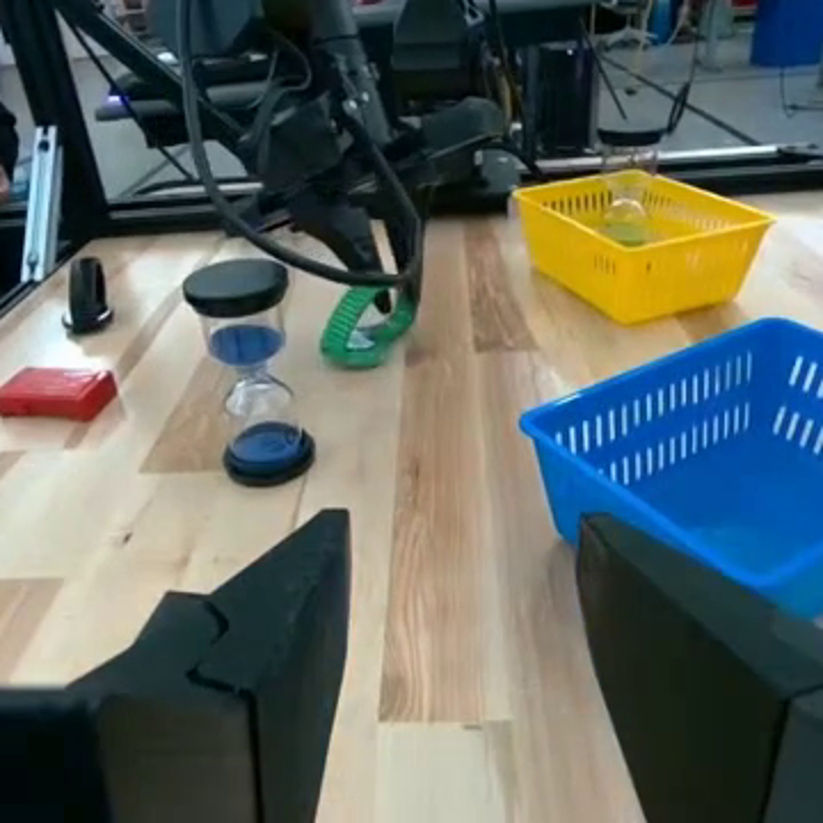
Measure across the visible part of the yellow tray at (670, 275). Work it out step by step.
Physical span ≈ 16.1 cm
Edges: (533, 263), (772, 223)
Apparent span = √((772 - 533)² + (263 - 223)²) = 242 px
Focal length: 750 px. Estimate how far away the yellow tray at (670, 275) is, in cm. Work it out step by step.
Depth = focal length × physical span / apparent span = 750 × 16.1 / 242 = 49.9 cm
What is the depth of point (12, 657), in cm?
28.2
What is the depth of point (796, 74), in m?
4.32
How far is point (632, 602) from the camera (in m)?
0.09
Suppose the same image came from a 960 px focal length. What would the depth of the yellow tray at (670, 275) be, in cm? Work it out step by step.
Depth = focal length × physical span / apparent span = 960 × 16.1 / 242 = 63.9 cm
